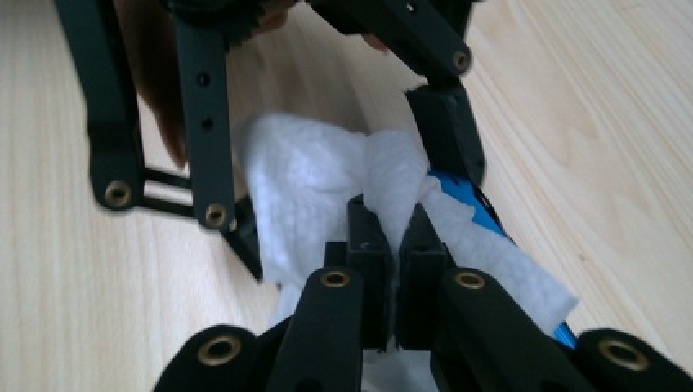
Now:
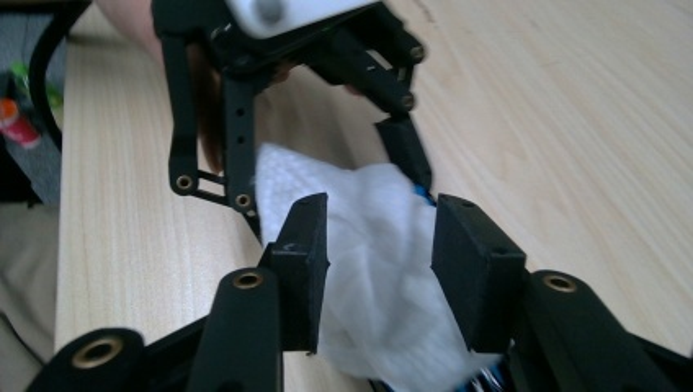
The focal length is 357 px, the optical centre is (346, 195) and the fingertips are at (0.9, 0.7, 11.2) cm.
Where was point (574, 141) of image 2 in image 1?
[660, 114]
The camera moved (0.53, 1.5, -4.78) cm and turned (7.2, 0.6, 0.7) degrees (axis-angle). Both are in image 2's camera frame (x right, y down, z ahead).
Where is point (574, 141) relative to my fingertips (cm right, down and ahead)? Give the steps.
Match in image 1: (660, 114)
Lens distortion: small
With the camera's turn undone = (660, 114) rotated by (-7.2, -0.6, -0.7) degrees = (646, 157)
Parallax in x = 646 - 574 = 72 px
Pixels from centre = 646 - 346 = 300 px
Depth = (focal length * move right - pixels from centre * move ahead) / parallax = (357 * 0.53 - 300 * (-4.78)) / 72 = (189.21 - (-1434)) / 72 = 1623.21 / 72 = 22.5 cm
Right of the camera ~ 14.6 cm
Down from the camera ~ -3.5 cm
Offset = (right, down, depth) - fingertips = (14.6, -3.5, 22.5) - (0.9, 0.7, 11.2) = (13.7, -4.2, 11.3) cm
Is that point where the fingertips would close? no
